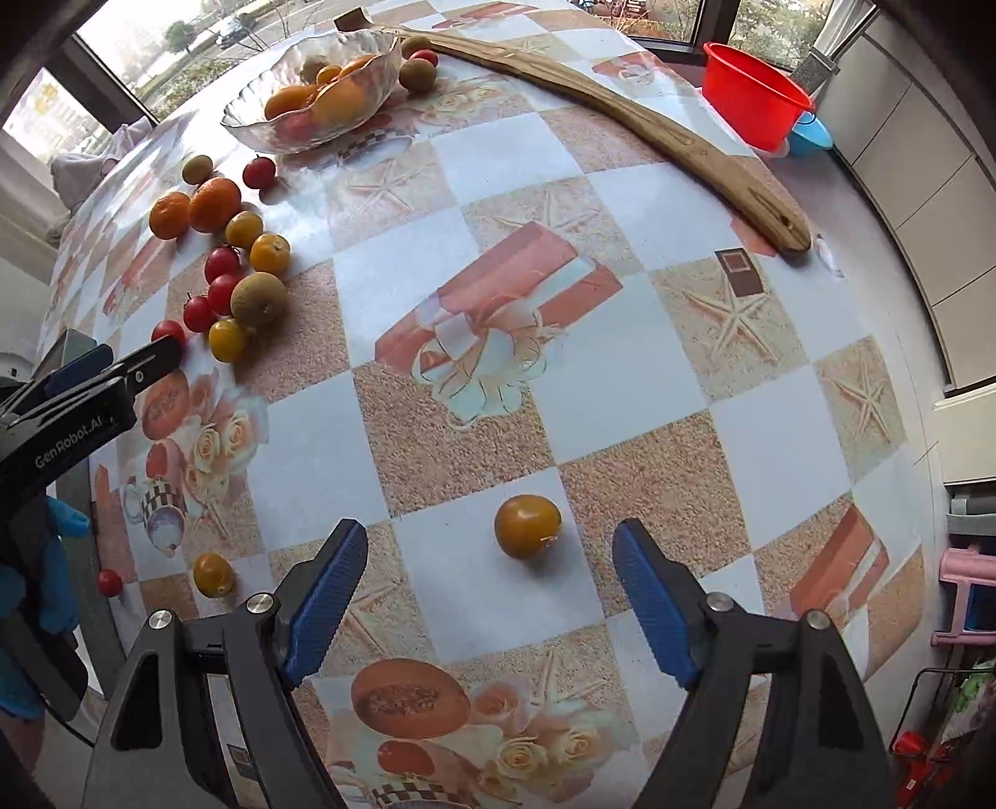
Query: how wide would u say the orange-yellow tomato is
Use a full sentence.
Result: To fit around the orange-yellow tomato, the fingers should spread 0.02m.
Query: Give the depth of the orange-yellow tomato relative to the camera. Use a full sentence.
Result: The depth at the orange-yellow tomato is 0.12m.
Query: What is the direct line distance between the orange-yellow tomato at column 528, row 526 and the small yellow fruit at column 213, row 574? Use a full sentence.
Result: The straight-line distance between the orange-yellow tomato and the small yellow fruit is 0.14m.
